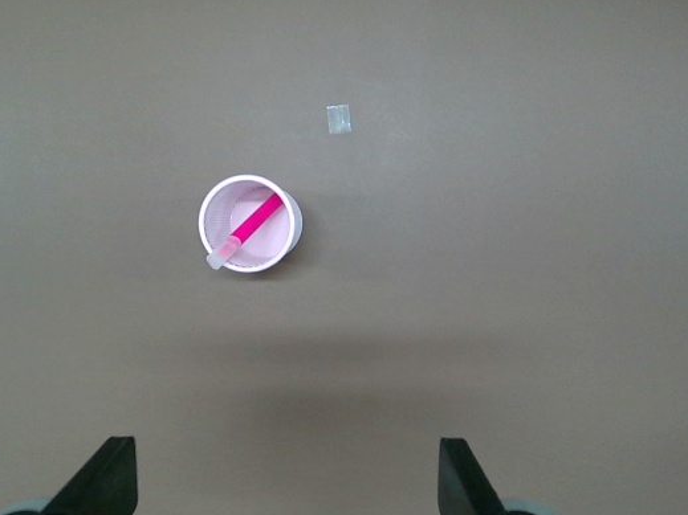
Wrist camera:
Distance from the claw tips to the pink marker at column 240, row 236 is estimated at 0.370 m.
